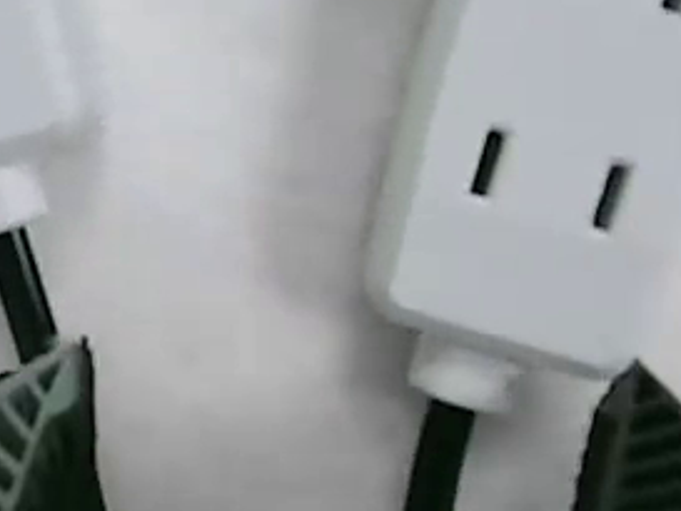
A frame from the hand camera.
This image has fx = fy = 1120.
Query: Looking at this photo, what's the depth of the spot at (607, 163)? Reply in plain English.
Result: 4.8 inches from the camera.
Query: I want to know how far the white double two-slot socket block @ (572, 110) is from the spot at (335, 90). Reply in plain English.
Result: 1.1 inches or so.
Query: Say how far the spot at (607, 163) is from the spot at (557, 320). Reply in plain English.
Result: Close to 0.7 inches.
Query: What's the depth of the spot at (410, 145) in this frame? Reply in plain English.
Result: Roughly 4.9 inches from the viewpoint.
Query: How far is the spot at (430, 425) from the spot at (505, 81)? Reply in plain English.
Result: I get 1.6 inches.
